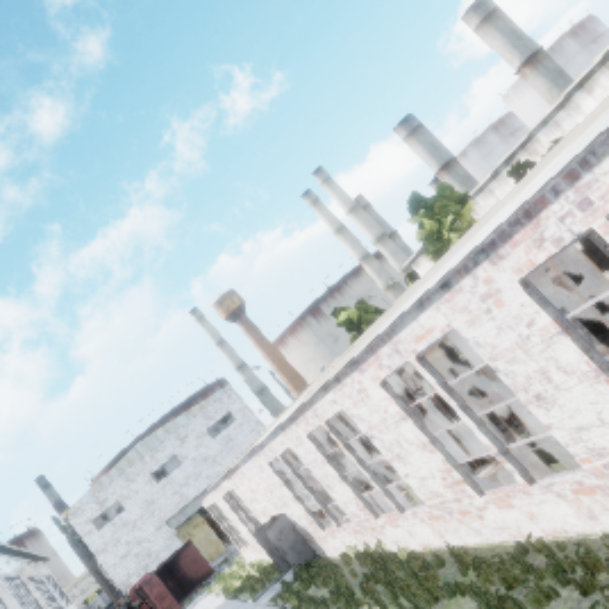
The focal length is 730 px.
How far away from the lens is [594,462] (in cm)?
1234

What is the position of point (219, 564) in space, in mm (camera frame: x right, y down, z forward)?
(-6817, 20268, 54596)

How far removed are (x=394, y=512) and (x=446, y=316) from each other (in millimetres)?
9395

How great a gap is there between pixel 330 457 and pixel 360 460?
77.8 inches

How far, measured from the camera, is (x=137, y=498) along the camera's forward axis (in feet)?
199

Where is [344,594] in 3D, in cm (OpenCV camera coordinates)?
(95, 798, 1983)

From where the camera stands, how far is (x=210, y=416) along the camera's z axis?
65.0 m

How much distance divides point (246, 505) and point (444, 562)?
59.9ft

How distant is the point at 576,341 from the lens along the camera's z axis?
1107 centimetres

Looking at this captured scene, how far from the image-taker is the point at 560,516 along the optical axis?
14055 millimetres

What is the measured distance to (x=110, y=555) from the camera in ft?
192

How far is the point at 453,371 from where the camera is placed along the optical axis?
31.8m

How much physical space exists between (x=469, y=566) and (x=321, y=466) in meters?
7.13

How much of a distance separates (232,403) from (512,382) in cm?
5489

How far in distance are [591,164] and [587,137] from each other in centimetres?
92

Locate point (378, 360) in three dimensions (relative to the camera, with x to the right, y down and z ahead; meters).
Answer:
(1.41, 1.24, 15.71)

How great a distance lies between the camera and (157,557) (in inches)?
2342

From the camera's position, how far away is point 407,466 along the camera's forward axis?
1776cm
